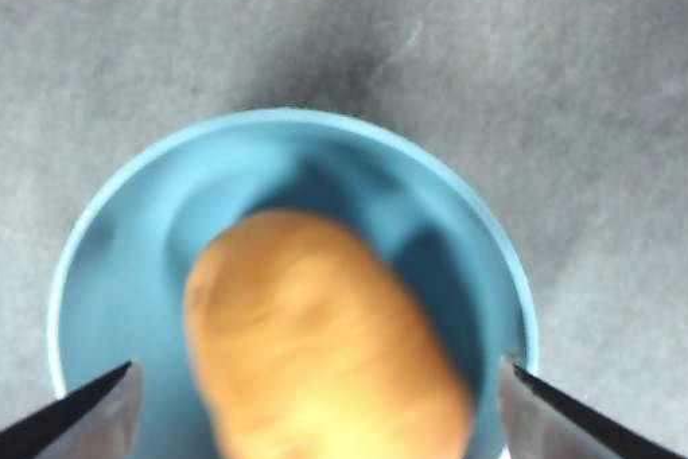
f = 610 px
Q: In the picture, do the jaws of the gripper sit to the left or to the right of the blue bowl seen at (226, 167)?
A: Right
Q: The blue bowl seen at (226, 167) stays put; if you carried the potato there, would you move it right or left across the image?
A: Left
Q: In this photo, which way must the potato travel vertically to reach the blue bowl seen at (226, 167): up or down?
A: Up
